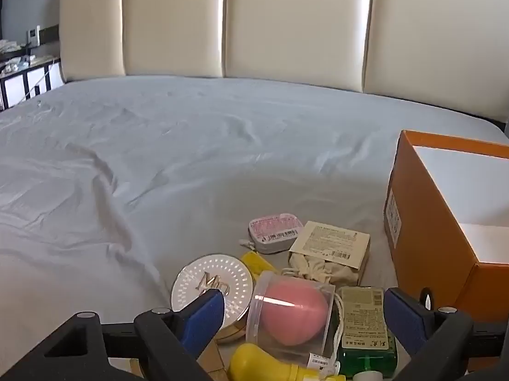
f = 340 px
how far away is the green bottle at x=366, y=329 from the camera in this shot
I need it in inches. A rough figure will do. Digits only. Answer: 10
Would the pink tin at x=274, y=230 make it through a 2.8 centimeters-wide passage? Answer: No.
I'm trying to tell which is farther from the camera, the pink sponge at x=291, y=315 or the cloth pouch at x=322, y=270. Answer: cloth pouch
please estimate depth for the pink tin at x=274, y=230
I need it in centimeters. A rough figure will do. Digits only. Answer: 37
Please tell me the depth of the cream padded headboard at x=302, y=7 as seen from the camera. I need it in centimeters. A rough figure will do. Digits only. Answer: 91
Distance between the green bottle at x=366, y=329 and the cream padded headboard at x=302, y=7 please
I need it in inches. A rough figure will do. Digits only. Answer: 38
